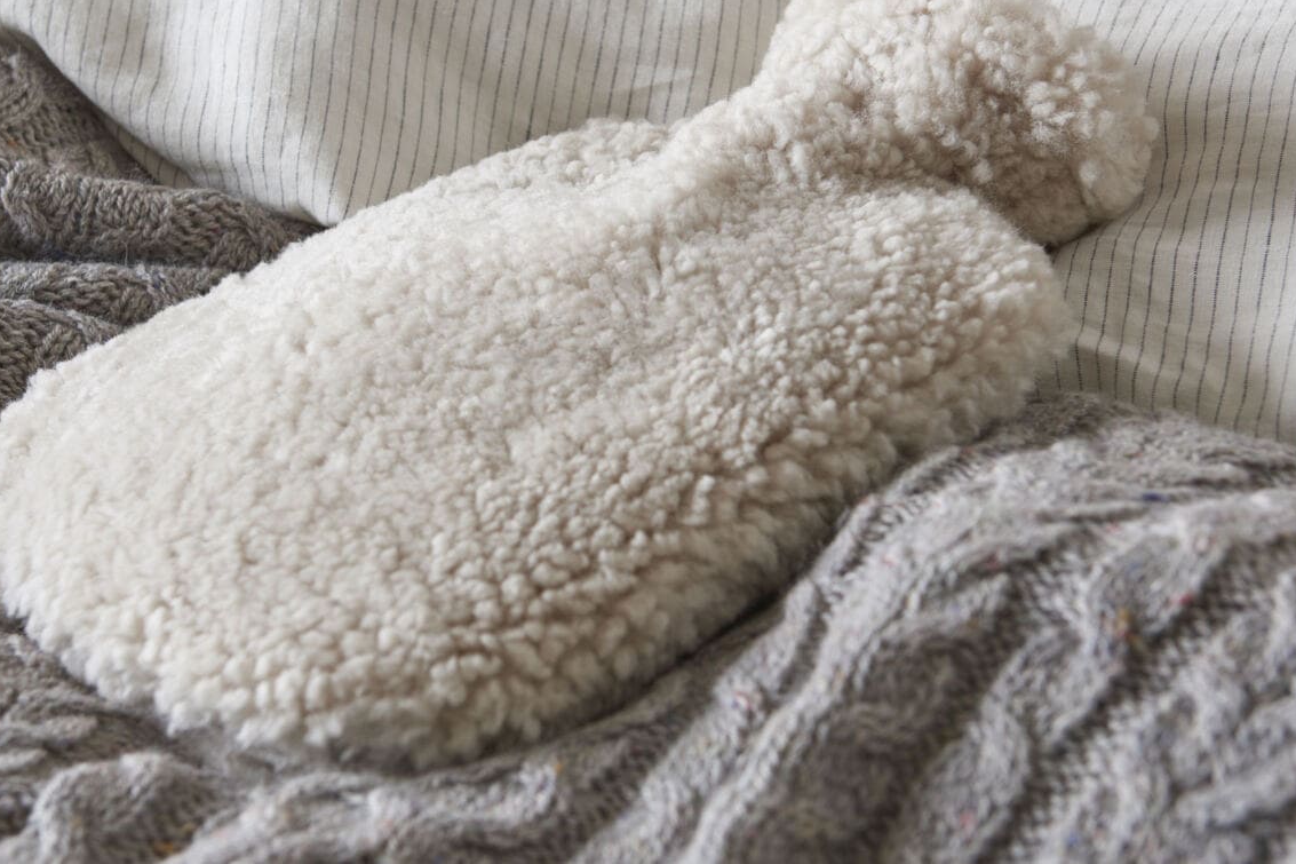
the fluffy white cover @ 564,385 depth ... 53.3 cm
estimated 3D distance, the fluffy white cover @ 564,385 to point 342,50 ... 21.8 cm
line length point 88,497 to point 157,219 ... 16.9 cm
